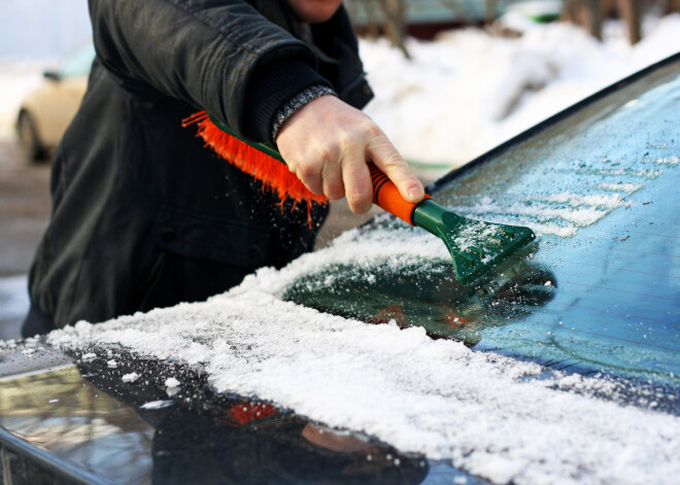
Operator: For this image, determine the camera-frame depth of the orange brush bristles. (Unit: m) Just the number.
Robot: 1.49
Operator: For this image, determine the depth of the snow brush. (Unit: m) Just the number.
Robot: 1.26
